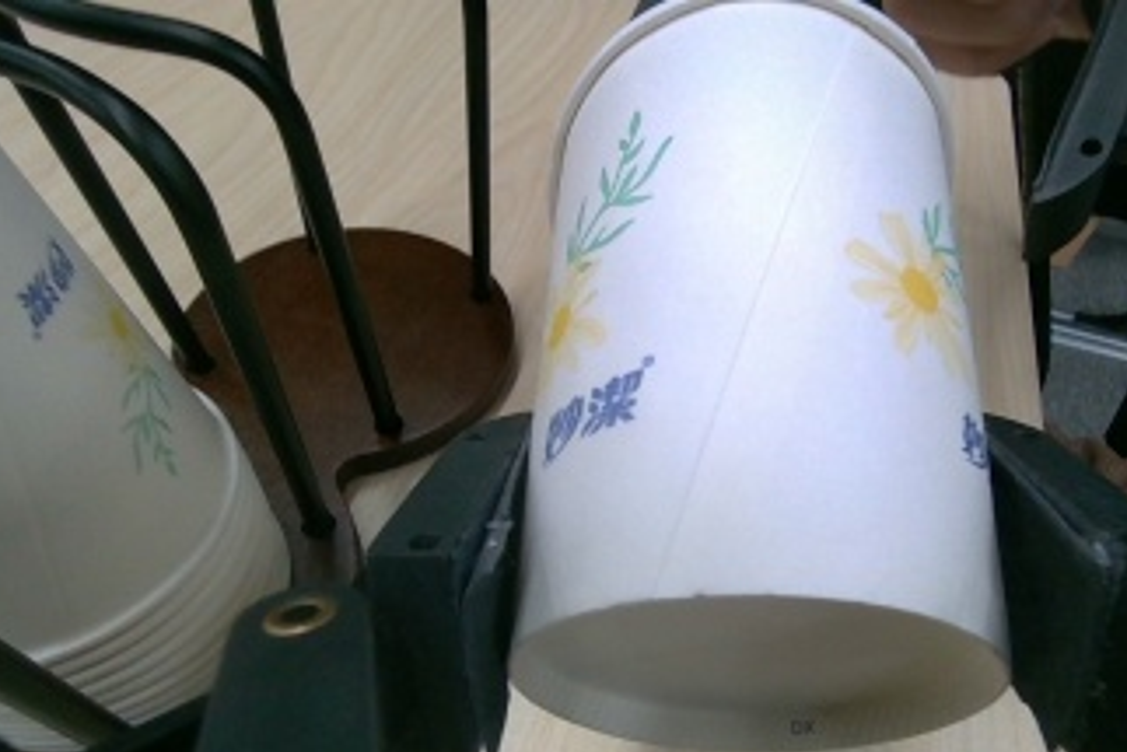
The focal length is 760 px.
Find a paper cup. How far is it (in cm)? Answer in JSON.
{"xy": [761, 613], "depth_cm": 6.0}
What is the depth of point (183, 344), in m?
0.225
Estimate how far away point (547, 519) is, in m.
0.069
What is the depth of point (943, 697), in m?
0.079
